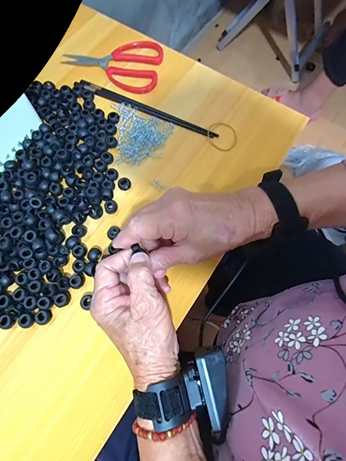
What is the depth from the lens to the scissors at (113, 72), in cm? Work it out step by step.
Edge pixels: (63, 55), (158, 78)
True size across the line of sight ≈ 16.1 cm
Size in the image = √((158 − 63)² + (78 − 55)²) = 98 px
Focal length ≈ 270 px
Depth = focal length × true size / size in the image = 270 × 16.1 / 98 = 44.4 cm
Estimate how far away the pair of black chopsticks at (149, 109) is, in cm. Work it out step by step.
Edge pixels: (81, 84), (218, 136)
True size across the line of sight ≈ 22.3 cm
Size in the image = √((218 − 81)² + (136 − 84)²) = 147 px
Depth = focal length × true size / size in the image = 270 × 22.3 / 147 = 41.0 cm
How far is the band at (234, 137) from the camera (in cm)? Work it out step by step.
Edge pixels: (206, 137), (237, 137)
True size across the line of sight ≈ 4.7 cm
Size in the image = 237 − 206 = 31 px
Depth = focal length × true size / size in the image = 270 × 4.7 / 31 = 40.9 cm
